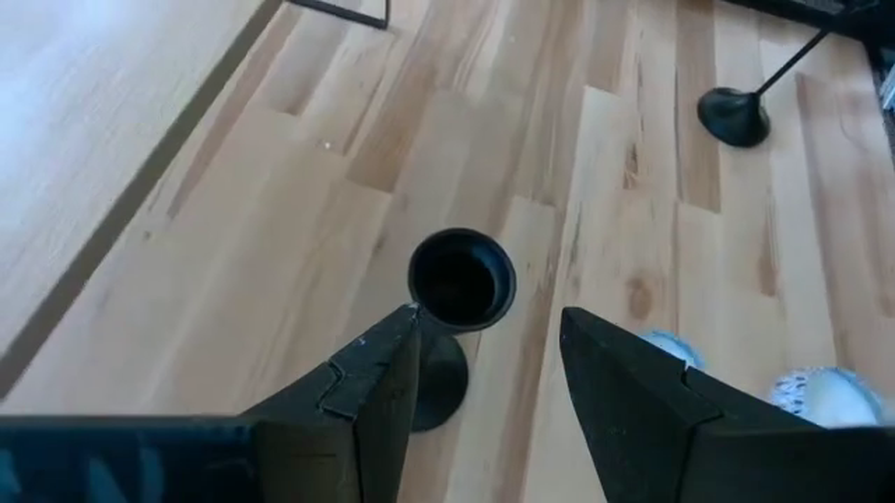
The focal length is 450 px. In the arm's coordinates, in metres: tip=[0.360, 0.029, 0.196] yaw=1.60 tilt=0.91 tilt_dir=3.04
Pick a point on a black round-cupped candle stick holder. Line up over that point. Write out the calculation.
Black round-cupped candle stick holder: at (462, 278)
Going straight down, the gripper lands at: (418, 453)
Offset right in the image ≈ -0.002 m
Offset up in the image ≈ 0.031 m
Image right, in the arm's axes = (cos(yaw), sin(yaw)) = (cos(1.60), sin(1.60)) = (-0.029, 1.000)
Image up, in the arm's axes = (-sin(yaw), cos(yaw)) = (-1.000, -0.029)
Move = offset right × image right + offset up × image up = -0.002 × (-0.029, 1.000) + 0.031 × (-1.000, -0.029) = (-0.031, -0.003) m
New position = tip + move = (0.360, 0.029) + (-0.031, -0.003) = (0.329, 0.026) m
Distance to move = √((-0.031)² + (-0.003)²) = 0.031 m
Lined up already (within 0.02 m)? 0.031 ≥ 0.02, so no
